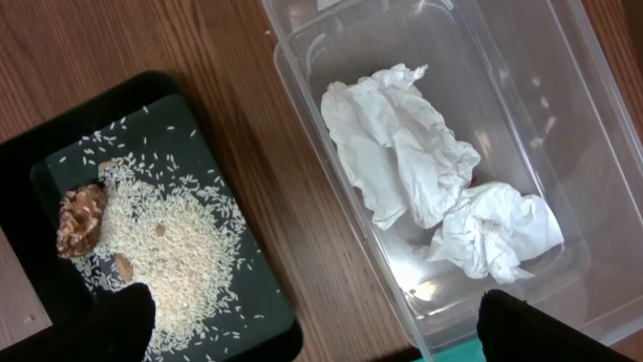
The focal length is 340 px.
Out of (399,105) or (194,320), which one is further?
(194,320)

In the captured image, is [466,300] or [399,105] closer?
[399,105]

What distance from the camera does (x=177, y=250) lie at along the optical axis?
1.043 feet

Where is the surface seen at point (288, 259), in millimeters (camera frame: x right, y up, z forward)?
(-31, -75, 326)

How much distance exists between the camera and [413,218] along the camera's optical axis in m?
0.290

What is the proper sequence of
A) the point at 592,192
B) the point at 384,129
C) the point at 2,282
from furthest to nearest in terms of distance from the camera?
the point at 2,282 → the point at 592,192 → the point at 384,129

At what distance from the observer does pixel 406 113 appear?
263 mm

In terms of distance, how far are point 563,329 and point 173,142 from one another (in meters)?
0.317

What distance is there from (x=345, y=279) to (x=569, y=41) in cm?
26.6

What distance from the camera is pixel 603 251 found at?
12.14 inches

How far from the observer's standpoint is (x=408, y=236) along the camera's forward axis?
0.323 metres

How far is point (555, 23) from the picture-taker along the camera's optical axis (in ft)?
0.849

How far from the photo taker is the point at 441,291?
329 millimetres

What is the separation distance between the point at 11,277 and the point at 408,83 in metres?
0.405

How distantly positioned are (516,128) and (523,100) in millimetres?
27

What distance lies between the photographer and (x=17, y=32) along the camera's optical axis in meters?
0.315

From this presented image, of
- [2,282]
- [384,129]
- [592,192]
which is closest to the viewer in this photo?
[384,129]

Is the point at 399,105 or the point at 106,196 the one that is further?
the point at 106,196

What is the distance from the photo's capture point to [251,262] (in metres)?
0.321

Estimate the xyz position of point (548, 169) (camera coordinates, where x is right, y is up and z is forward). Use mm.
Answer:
(215, 11, 322)

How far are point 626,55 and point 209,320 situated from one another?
48.2 centimetres

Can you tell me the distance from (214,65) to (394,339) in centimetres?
31.5

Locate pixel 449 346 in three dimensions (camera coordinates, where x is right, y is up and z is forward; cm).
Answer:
(12.3, -16.0, 32.7)
